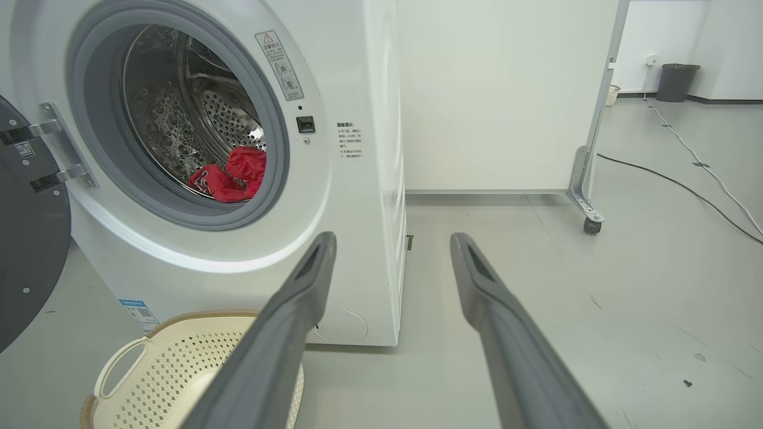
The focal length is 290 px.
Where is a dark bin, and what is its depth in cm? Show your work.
Pixel: (676, 82)
Edge pixels: (660, 79), (691, 85)
Size in the image = √((691 - 660)² + (85 - 79)²) = 32 px
True size ≈ 22.5 cm
Distance from the camera = focal length · true size / size in the image = 290 · 22.5 / 32 = 203.9 cm
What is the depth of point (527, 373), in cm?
6.3
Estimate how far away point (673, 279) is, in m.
0.711
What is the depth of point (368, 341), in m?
0.591
